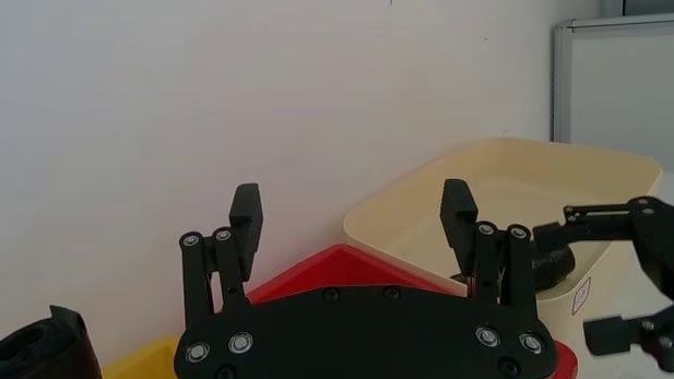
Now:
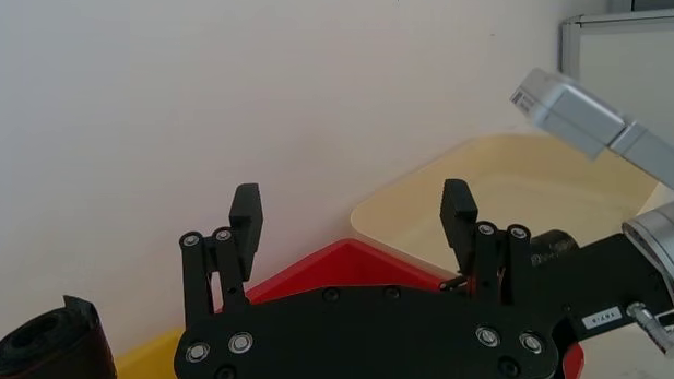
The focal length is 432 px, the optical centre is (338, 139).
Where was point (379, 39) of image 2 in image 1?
[372, 43]
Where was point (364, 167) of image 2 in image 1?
[357, 172]
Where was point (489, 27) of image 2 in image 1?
[482, 31]
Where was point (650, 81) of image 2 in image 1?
[641, 85]
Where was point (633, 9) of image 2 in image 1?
[624, 14]
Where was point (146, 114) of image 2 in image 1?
[136, 119]
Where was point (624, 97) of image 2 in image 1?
[615, 101]
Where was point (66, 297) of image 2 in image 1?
[52, 307]
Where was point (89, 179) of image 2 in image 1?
[77, 185]
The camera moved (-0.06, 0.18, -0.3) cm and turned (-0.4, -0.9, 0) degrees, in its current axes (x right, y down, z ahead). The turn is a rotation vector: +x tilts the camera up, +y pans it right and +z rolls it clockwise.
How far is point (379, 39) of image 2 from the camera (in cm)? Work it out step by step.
Match in image 1: (372, 43)
Lens distortion: small
With the camera's turn undone = (372, 43) rotated by (0.4, 0.9, 0) degrees = (379, 40)
Disparity in y = 40 - 39 = 1 px, too small to triangulate
Depth ≈ 49.3 cm
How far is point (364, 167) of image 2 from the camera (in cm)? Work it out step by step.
Match in image 1: (357, 172)
Lens distortion: small
With the camera's turn undone = (357, 172) rotated by (0.4, 0.9, 0) degrees = (364, 169)
Disparity in y = 169 - 167 = 2 px, too small to triangulate
Depth ≈ 51.4 cm
